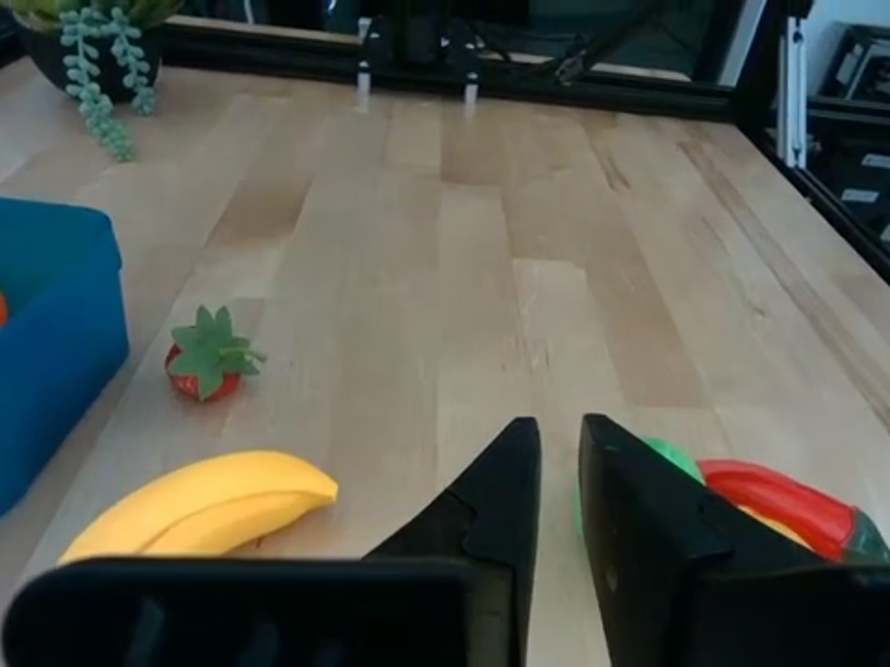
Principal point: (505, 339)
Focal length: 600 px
Input: Using the camera's axis convention (x right, y down, z forward), give the vector in millimetres that goes from the gripper's fingertips to the yellow banana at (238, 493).
Output: (-98, 31, 86)
